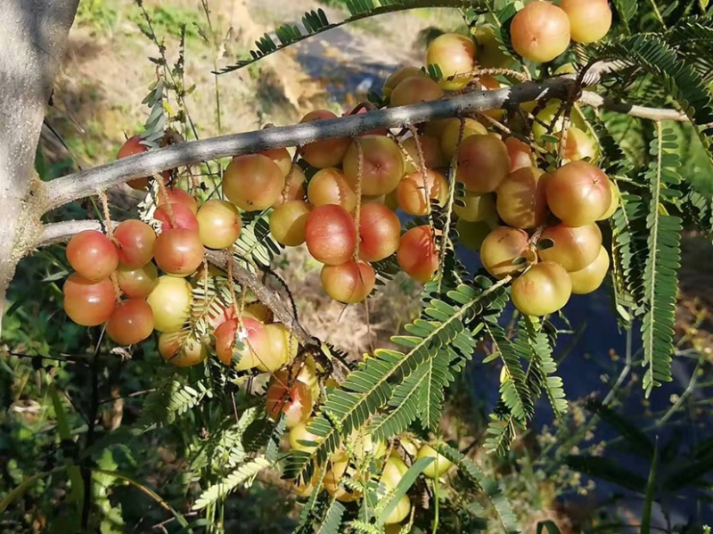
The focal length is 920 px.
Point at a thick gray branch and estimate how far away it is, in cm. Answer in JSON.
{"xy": [290, 138], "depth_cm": 38.4}
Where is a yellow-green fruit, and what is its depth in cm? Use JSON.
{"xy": [542, 289], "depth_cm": 38.4}
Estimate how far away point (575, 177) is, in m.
0.368
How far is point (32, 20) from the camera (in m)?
0.365
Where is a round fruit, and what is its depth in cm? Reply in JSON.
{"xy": [578, 193], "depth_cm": 36.6}
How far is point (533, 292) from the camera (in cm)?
38.5
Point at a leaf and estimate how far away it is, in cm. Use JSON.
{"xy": [231, 482], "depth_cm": 47.7}
